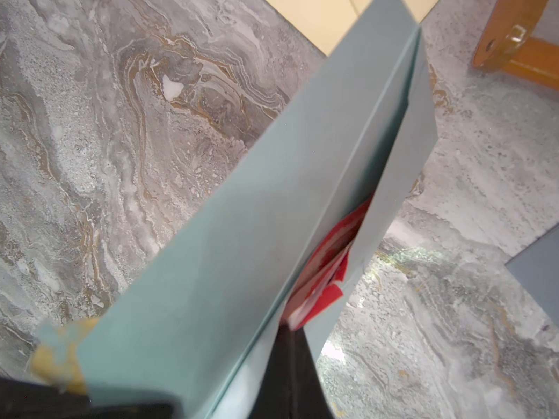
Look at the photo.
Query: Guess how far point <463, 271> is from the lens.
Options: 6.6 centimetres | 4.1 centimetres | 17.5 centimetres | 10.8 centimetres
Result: 17.5 centimetres
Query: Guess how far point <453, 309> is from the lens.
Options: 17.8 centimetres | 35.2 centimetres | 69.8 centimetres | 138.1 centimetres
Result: 17.8 centimetres
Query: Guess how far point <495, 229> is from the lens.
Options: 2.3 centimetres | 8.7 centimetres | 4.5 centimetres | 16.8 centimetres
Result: 16.8 centimetres
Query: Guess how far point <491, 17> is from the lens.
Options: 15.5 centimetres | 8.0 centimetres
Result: 15.5 centimetres
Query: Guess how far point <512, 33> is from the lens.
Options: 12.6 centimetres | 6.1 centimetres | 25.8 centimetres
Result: 12.6 centimetres
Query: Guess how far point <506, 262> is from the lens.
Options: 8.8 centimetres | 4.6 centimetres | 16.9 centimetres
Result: 16.9 centimetres
